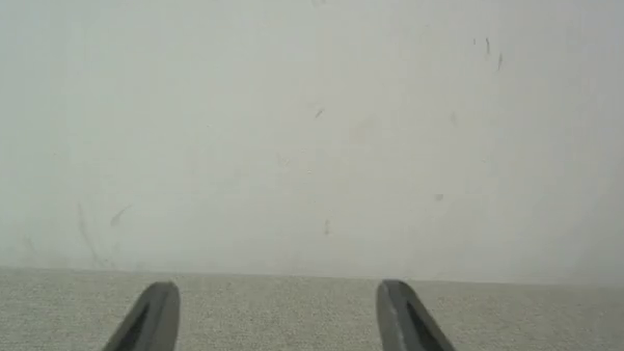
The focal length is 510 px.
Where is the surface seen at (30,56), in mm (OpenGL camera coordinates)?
(-253, 107, -459)

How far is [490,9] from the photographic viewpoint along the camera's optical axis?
511 mm

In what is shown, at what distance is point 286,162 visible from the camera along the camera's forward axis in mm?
535

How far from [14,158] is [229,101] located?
217 mm

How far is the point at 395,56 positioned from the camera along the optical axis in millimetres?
513

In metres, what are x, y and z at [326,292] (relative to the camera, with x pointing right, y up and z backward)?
(0.010, -0.089, -0.383)

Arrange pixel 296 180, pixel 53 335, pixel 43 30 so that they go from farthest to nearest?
pixel 296 180
pixel 43 30
pixel 53 335

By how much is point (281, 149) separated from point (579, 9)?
12.83 inches

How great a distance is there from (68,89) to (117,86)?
0.045 m

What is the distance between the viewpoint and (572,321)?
14.73 inches

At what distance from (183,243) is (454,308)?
0.987 ft

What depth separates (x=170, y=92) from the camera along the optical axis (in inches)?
19.33

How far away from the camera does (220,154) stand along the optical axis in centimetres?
52.0

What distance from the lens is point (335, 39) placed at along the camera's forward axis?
497 mm

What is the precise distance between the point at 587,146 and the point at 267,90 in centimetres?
36.3

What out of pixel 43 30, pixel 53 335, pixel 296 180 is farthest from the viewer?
pixel 296 180

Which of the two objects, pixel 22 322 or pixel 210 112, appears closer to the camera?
pixel 22 322

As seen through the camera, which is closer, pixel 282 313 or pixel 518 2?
pixel 282 313

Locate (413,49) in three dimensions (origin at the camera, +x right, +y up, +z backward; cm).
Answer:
(9.7, 12.1, -51.3)

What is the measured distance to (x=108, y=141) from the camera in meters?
0.498

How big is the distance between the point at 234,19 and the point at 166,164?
156 mm

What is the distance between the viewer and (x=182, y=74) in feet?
1.595
